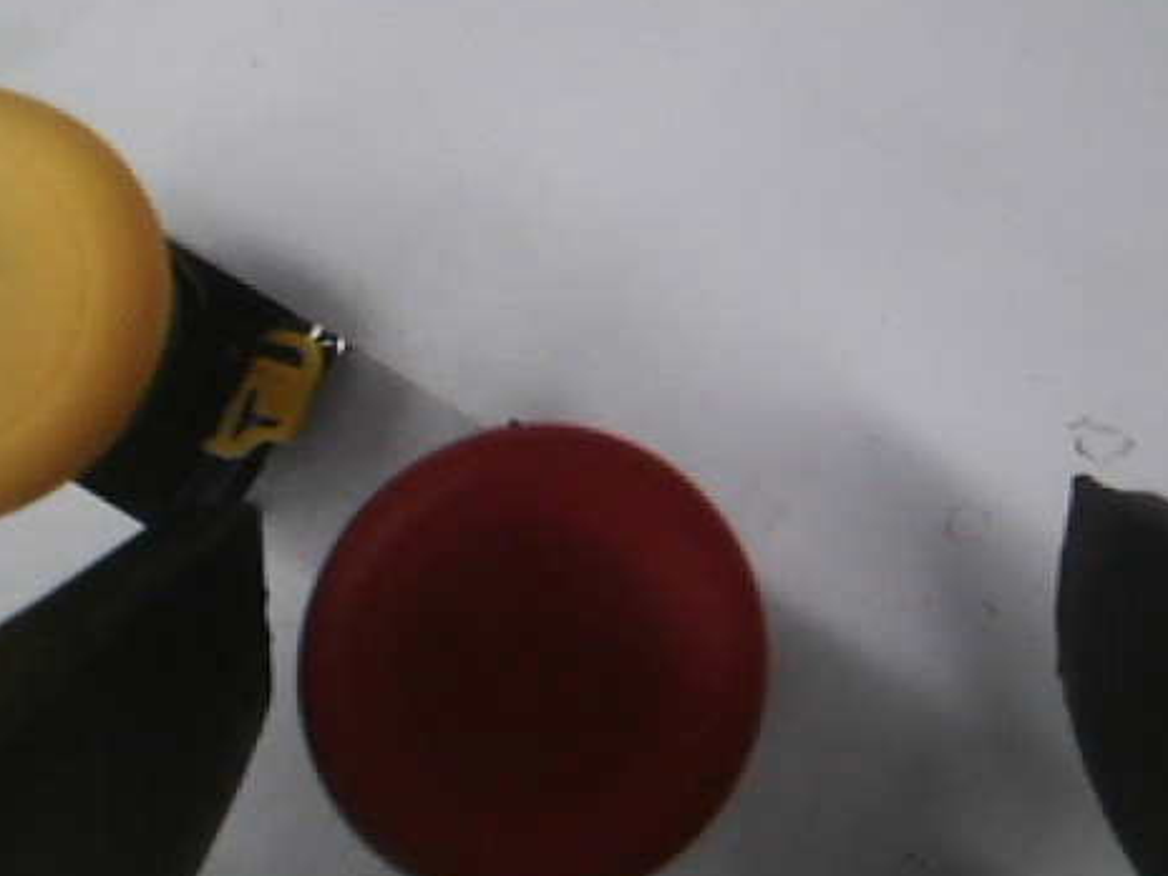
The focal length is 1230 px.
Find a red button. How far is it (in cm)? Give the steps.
Location: (534, 645)
Opposite edges: (328, 563), (742, 770)
Span in the image = sqrt((742 - 328)**2 + (770 - 563)**2) = 463 px
Physical span ~ 3.8 cm
Depth = focal length * physical span / span in the image = 1230 * 3.8 / 463 = 10.1 cm
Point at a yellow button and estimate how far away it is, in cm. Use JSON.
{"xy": [13, 275], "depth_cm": 10.3}
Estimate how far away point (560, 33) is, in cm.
18.8
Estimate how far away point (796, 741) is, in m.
0.172
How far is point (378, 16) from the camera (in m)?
0.187
